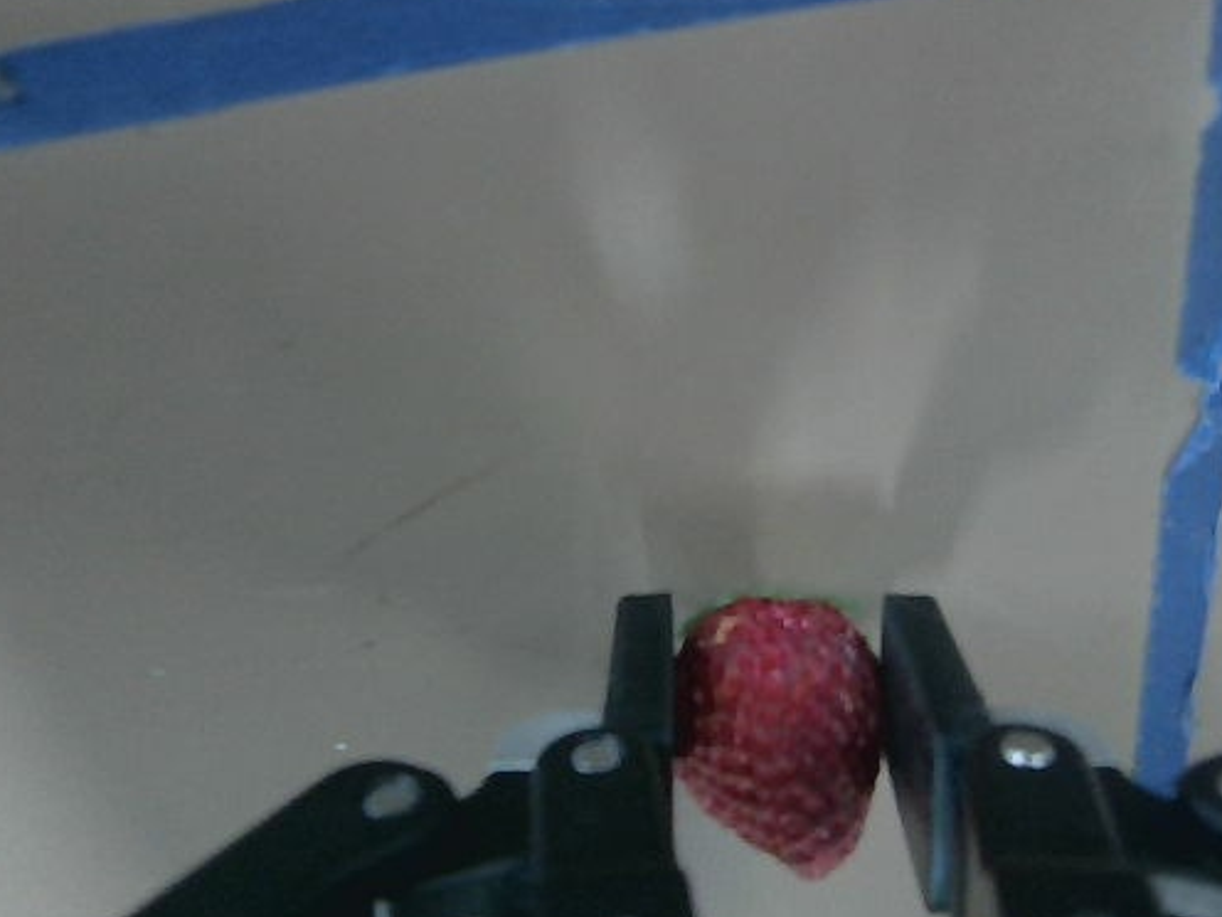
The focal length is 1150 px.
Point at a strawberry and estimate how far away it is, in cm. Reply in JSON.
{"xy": [779, 679], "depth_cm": 13.8}
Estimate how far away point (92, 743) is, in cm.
16.9
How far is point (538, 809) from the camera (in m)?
0.103
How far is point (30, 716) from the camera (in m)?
0.164
